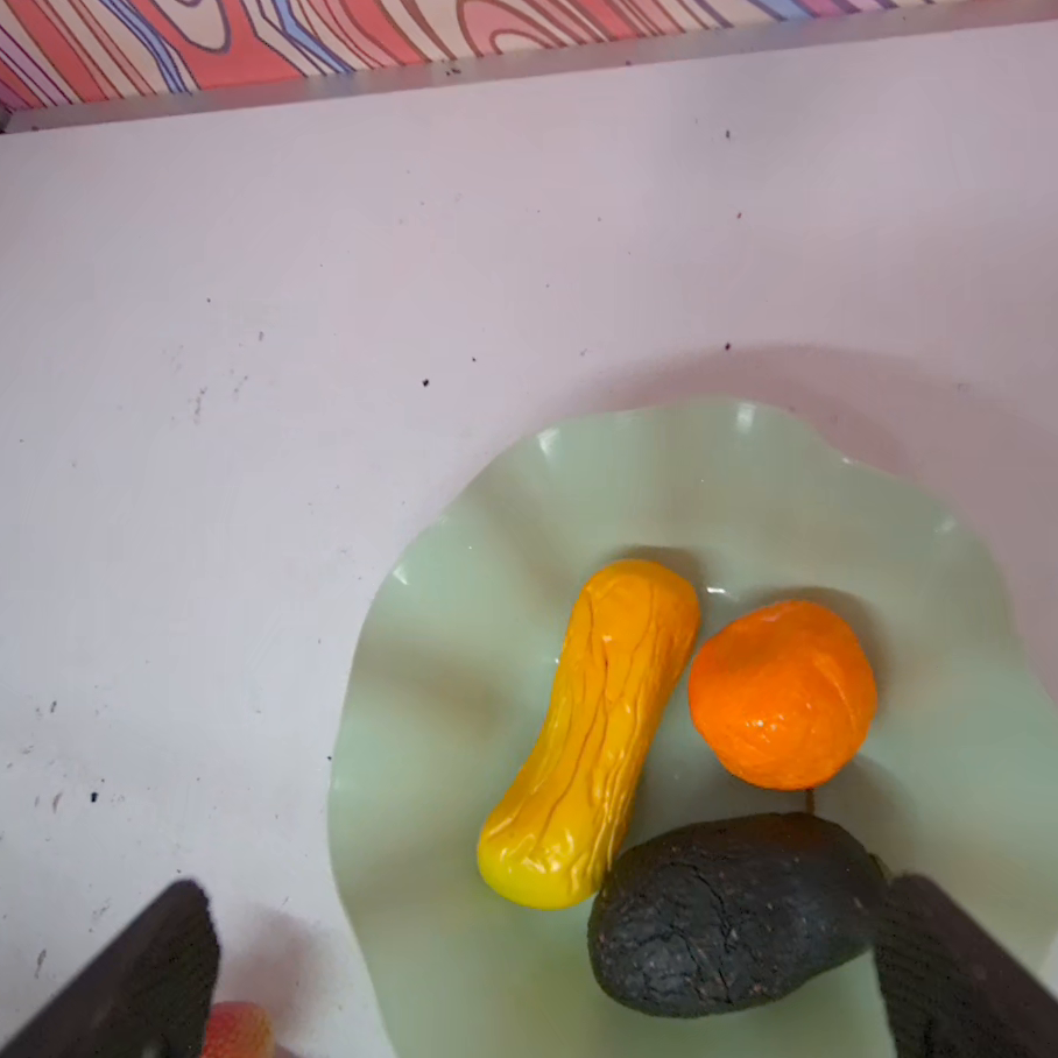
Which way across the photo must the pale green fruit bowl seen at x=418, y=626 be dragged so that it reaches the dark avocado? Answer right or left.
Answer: right
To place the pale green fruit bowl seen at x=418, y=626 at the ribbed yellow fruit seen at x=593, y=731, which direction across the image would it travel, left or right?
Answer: right
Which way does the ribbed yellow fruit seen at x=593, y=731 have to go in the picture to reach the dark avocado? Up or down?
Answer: down
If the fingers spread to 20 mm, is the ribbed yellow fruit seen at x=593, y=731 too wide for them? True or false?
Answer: true
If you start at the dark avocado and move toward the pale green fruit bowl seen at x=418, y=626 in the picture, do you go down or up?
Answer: up
